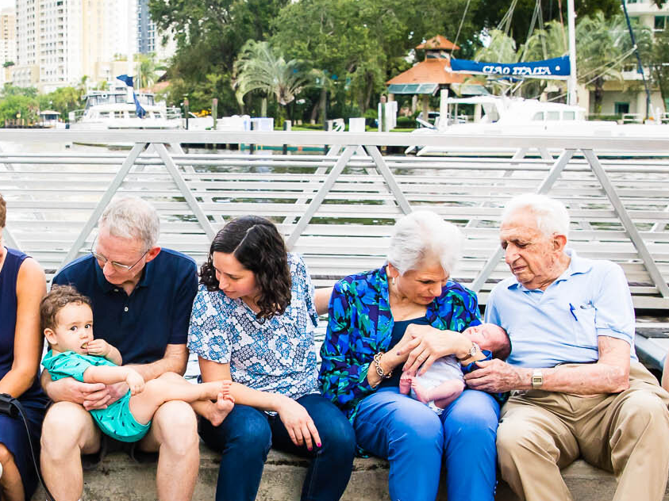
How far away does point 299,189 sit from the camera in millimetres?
8271

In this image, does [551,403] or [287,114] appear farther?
[287,114]

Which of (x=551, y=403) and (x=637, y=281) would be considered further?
(x=637, y=281)

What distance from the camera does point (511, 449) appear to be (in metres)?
3.38

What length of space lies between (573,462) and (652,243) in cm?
499

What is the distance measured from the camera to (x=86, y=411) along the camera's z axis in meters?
3.34

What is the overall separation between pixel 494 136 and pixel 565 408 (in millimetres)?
4236

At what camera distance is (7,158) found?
26.0 ft

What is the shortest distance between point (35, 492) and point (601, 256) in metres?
5.63

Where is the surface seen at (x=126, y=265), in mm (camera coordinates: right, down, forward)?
(-690, 51, 3506)

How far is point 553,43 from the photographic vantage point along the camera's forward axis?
4937cm

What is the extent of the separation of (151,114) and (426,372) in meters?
64.0

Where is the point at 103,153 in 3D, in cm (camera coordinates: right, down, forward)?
(-187, -79, 857)

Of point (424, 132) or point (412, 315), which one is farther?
point (424, 132)

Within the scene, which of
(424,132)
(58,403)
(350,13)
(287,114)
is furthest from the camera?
(287,114)

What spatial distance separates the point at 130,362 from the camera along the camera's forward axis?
3646mm

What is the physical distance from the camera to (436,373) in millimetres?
3559

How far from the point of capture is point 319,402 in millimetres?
3569

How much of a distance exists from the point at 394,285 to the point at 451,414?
494mm

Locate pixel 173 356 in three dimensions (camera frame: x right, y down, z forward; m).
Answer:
(-0.55, 0.36, 3.61)

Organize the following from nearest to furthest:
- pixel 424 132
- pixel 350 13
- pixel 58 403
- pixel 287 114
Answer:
pixel 58 403 < pixel 424 132 < pixel 350 13 < pixel 287 114

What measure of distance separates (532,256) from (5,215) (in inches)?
69.3

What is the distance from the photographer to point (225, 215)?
831cm
